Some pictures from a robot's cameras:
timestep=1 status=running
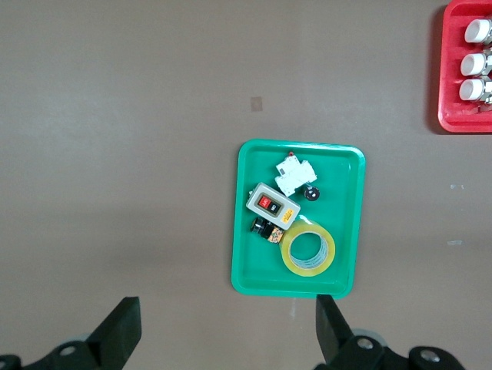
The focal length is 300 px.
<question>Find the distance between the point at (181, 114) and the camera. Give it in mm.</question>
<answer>623 mm</answer>
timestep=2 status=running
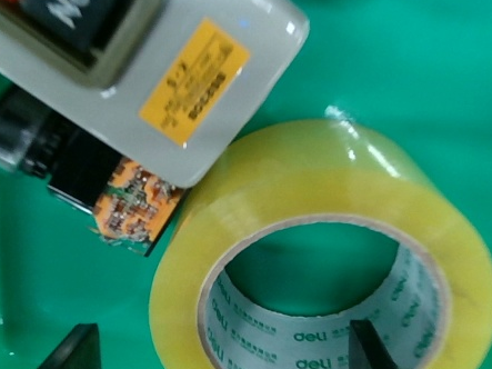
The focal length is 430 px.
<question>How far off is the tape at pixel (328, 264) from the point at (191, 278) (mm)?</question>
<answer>73 mm</answer>
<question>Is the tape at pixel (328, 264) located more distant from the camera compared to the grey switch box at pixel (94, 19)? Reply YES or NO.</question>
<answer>YES</answer>
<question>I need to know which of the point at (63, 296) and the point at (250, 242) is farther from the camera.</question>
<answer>The point at (63, 296)</answer>
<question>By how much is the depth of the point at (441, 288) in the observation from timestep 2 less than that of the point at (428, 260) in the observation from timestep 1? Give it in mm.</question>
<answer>532 mm</answer>
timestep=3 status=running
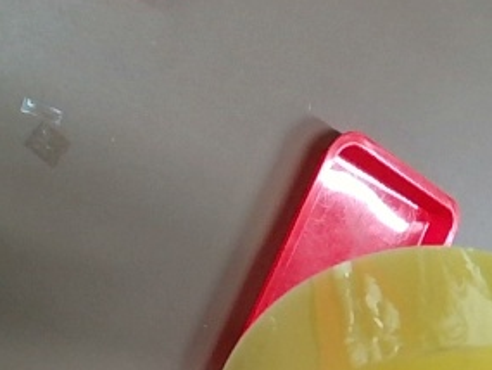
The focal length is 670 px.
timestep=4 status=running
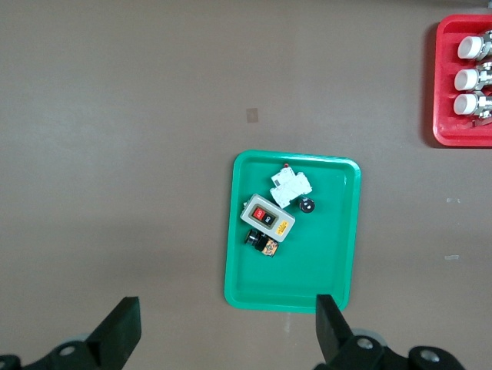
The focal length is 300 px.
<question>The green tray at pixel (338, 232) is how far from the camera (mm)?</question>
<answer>640 mm</answer>
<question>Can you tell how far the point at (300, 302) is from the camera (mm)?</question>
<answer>636 mm</answer>
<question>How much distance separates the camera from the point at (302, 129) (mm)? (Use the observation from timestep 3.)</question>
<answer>680 mm</answer>
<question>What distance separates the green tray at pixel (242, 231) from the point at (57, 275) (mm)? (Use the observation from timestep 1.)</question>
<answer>427 mm</answer>
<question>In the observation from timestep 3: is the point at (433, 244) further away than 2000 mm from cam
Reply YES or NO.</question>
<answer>NO</answer>
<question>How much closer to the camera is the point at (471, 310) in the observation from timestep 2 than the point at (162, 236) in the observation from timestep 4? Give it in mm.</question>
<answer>500 mm</answer>
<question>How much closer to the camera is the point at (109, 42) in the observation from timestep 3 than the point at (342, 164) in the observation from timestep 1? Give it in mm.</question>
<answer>100 mm</answer>
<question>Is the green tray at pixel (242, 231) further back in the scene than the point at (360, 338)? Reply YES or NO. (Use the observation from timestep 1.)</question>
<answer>YES</answer>
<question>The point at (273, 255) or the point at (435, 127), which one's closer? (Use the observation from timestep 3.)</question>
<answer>The point at (273, 255)</answer>
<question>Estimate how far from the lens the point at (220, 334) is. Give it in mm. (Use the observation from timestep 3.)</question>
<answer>680 mm</answer>
